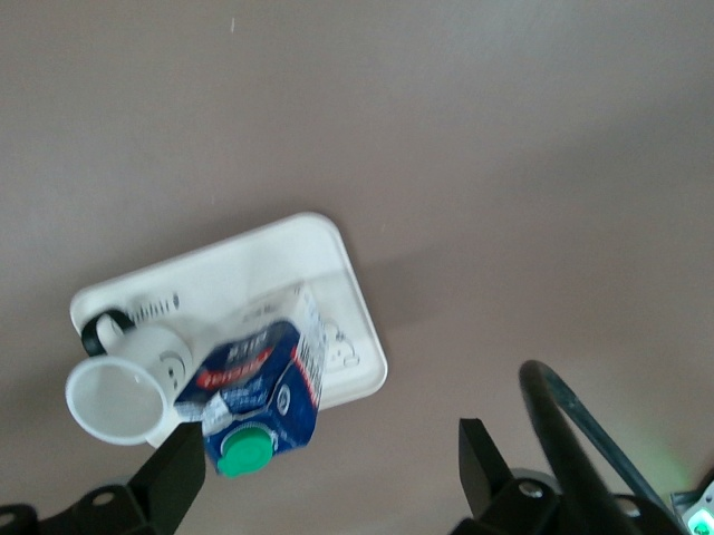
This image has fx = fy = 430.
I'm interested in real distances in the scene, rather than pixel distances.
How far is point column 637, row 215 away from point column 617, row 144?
8.0 centimetres
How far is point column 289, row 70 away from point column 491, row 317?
32.8 centimetres
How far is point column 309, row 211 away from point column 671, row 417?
50.7 centimetres
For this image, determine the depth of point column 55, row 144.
41.2 centimetres
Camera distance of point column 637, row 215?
44.4 centimetres
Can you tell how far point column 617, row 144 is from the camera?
42.0 centimetres
